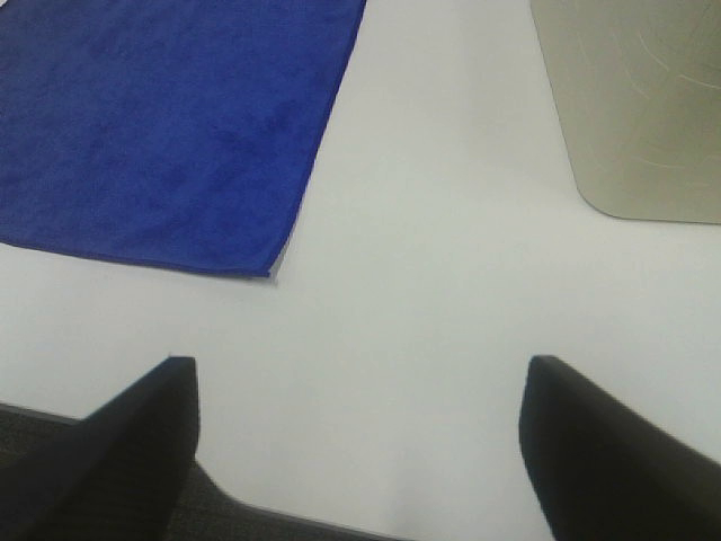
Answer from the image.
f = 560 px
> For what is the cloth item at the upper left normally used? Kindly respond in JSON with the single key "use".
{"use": "drying or wiping things"}
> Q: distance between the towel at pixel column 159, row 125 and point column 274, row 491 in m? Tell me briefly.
0.282 metres or so.
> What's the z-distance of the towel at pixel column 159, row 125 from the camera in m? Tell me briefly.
Estimated at 0.437 metres.
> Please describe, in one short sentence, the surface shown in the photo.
It is a plain, smooth white surface, such as a tabletop.
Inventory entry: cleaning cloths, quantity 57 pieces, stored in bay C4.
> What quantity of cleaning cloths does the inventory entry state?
57 pieces
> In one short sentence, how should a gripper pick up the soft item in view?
It should pinch the fabric gently at an edge or corner and lift it slowly.
